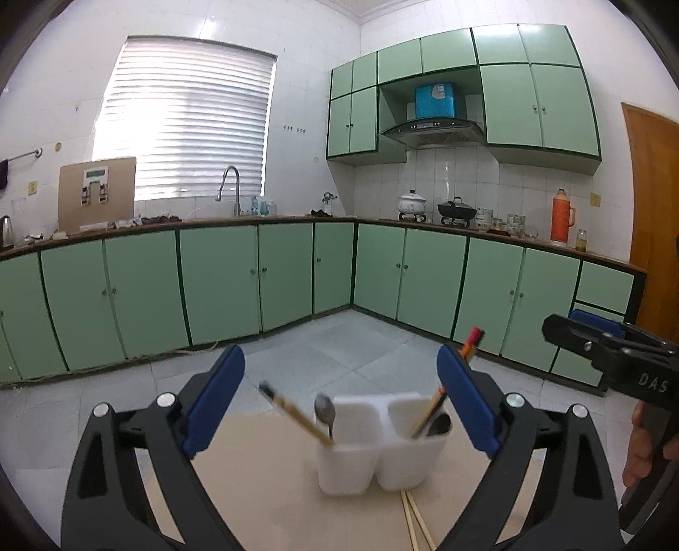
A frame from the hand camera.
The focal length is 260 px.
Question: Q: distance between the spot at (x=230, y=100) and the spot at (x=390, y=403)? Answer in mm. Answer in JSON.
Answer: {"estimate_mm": 2251}

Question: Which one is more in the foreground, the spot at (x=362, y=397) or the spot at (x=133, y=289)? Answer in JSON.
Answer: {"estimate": "spot at (x=362, y=397)"}

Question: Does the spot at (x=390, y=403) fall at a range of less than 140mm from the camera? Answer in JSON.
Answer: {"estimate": false}

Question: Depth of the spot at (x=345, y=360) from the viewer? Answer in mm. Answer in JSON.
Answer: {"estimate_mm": 1453}

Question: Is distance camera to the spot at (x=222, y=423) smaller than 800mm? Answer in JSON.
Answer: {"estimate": true}

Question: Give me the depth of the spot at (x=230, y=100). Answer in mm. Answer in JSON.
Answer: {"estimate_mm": 1589}

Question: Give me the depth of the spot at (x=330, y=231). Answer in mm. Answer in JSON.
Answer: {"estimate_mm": 1914}

